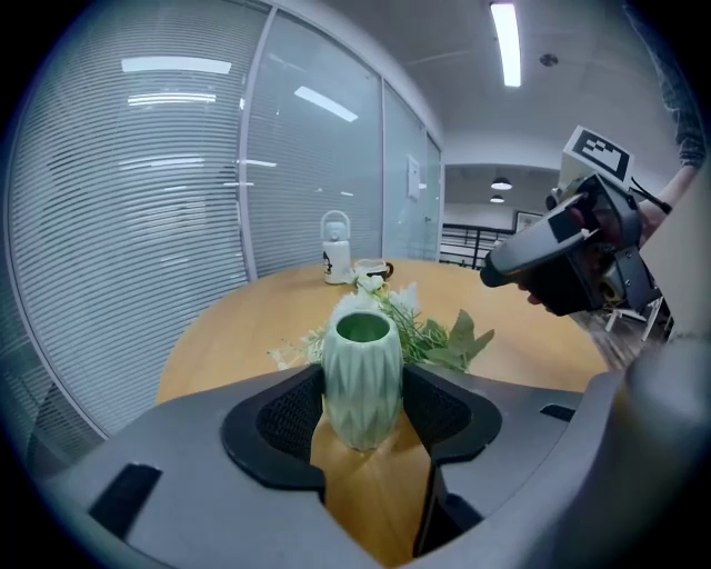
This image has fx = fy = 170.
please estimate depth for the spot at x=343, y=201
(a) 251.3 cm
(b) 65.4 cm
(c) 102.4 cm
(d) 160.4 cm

c

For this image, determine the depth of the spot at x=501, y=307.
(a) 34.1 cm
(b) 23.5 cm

a

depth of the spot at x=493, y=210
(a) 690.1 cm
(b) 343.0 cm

b

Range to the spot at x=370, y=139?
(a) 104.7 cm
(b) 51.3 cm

a

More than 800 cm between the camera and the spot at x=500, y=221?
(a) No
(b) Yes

a

